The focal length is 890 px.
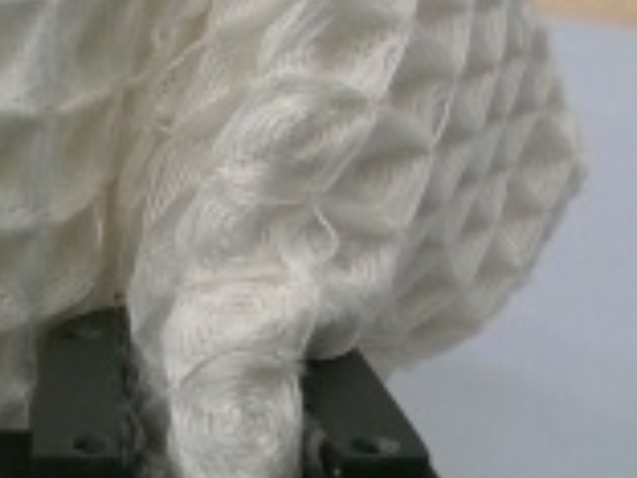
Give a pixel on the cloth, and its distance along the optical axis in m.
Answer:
[177, 198], 0.091 m

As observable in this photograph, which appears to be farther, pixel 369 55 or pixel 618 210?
pixel 618 210

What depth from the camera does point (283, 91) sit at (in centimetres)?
9.1

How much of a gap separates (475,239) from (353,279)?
4.6cm

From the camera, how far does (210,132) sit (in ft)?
0.303

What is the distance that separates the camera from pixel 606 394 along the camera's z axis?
9.70 inches

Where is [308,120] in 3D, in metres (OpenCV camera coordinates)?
(-0.001, -0.012, 0.091)

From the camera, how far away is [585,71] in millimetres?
400

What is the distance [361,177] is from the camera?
0.099 meters

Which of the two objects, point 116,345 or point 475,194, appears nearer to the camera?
point 116,345

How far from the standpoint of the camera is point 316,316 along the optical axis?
90 millimetres

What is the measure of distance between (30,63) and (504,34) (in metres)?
0.061

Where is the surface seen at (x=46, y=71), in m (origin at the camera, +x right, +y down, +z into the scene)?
(-0.027, -0.017, 0.086)

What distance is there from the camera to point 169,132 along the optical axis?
0.308 ft

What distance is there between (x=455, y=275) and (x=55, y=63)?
68 millimetres

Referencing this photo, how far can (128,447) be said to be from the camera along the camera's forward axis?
0.256 ft

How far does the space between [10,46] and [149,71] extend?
0.016 metres

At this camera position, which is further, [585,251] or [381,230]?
[585,251]
